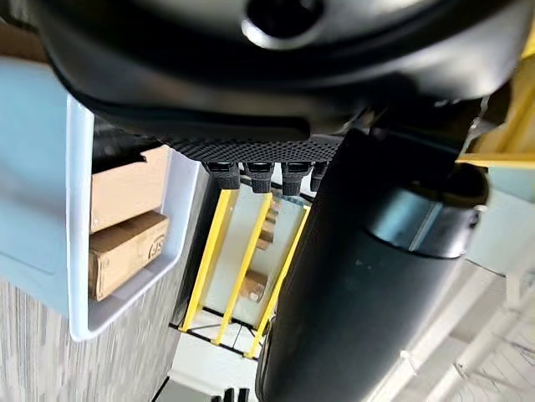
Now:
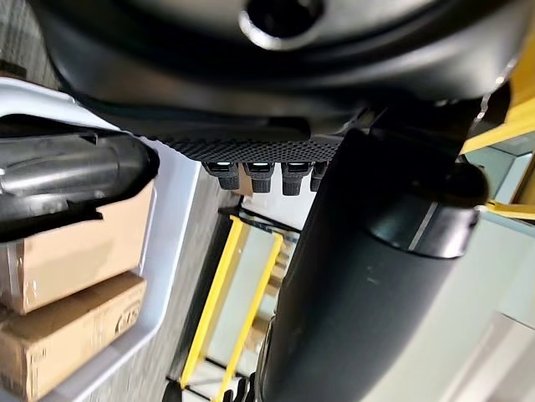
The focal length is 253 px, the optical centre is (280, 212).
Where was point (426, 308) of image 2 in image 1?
on the gripper
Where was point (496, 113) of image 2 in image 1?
on the gripper
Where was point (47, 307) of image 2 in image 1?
[102, 232]
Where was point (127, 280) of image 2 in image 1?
[154, 217]
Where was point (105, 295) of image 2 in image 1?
[142, 226]
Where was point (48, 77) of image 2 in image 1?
hidden
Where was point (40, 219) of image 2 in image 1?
[103, 160]
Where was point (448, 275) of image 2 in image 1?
on the gripper
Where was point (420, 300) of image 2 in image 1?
on the gripper
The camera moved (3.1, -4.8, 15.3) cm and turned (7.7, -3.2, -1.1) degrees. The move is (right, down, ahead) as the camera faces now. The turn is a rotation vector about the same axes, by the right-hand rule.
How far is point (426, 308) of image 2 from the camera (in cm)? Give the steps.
Match in image 1: it moves with the camera, so can't triangulate
Depth ≈ 6.4 cm
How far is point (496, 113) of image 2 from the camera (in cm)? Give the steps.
Match in image 1: it moves with the camera, so can't triangulate
Depth ≈ 5.4 cm
